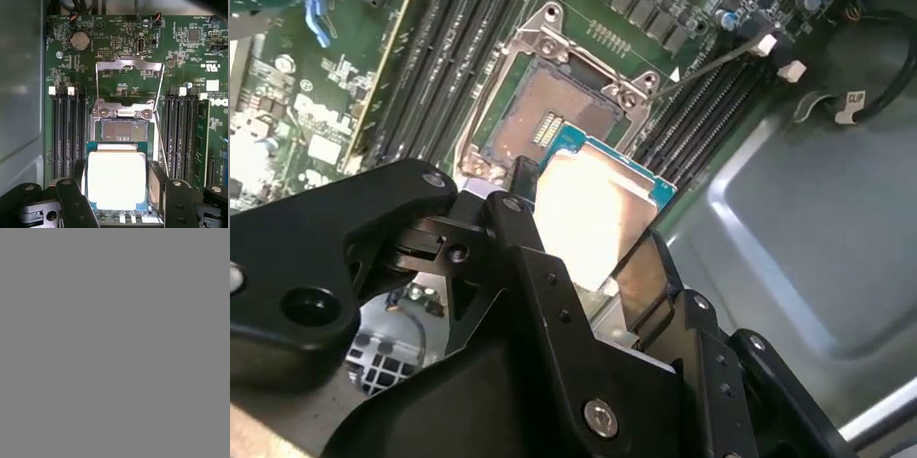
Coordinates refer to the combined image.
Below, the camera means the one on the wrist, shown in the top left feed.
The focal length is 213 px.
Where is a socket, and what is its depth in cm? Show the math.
Location: (121, 131)
Opposite edges: (101, 130), (147, 130)
Span in the image = 147 - 101 = 46 px
Physical span ≈ 5.1 cm
Distance = focal length × physical span / span in the image = 213 × 5.1 / 46 = 23.6 cm
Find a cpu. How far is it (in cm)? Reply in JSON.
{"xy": [116, 178], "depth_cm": 15.1}
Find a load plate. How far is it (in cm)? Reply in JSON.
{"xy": [130, 65], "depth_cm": 21.9}
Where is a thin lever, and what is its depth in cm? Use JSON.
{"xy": [162, 145], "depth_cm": 23.6}
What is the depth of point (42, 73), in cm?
23.8
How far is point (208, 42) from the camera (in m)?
0.228
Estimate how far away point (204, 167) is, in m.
0.205
